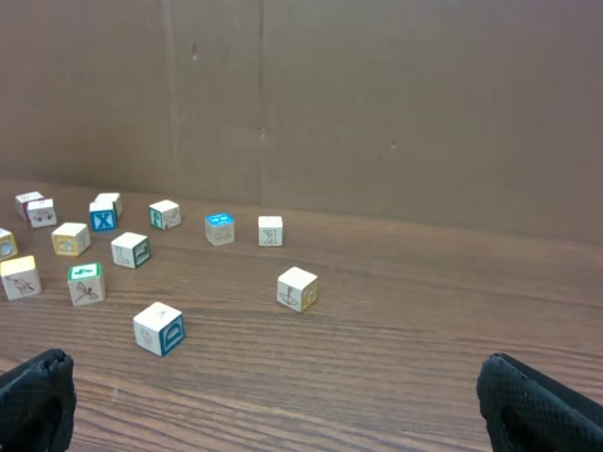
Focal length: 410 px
Input: If the picture were mirrored vertically, on which side of the block seen at (158, 325) would the white cube seen at (295, 281) show up, right or left?
A. left
B. right
Output: B. right
Input: If a laser dot intended for the white cube seen at (295, 281) fell on the block seen at (158, 325), would the dot be off to the left or right of where it should be?
A. right
B. left
Output: B. left
